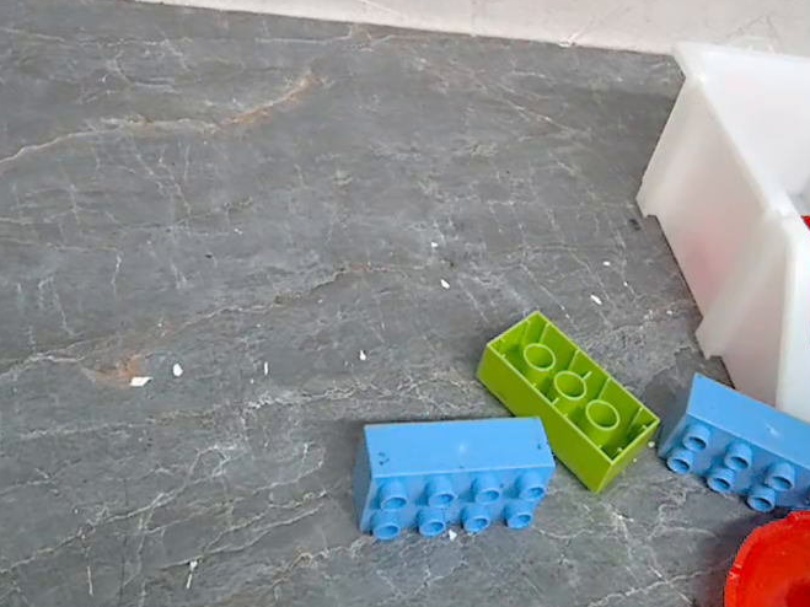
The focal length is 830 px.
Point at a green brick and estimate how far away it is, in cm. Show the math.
Pixel: (537, 370)
Endpoints: (503, 333), (630, 461)
Apparent span = √((630 - 503)² + (461 - 333)²) = 180 px
True span ≈ 6.7 cm
Distance from the camera = focal length × true span / apparent span = 830 × 6.7 / 180 = 30.9 cm
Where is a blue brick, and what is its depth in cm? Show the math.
Pixel: (774, 462)
Endpoints: (742, 496), (780, 411)
Apparent span = √((780 - 742)² + (496 - 411)²) = 93 px
True span ≈ 3.4 cm
Distance from the camera = focal length × true span / apparent span = 830 × 3.4 / 93 = 30.3 cm
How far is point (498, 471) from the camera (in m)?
0.28
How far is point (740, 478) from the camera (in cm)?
31.5
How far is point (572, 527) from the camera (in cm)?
30.0
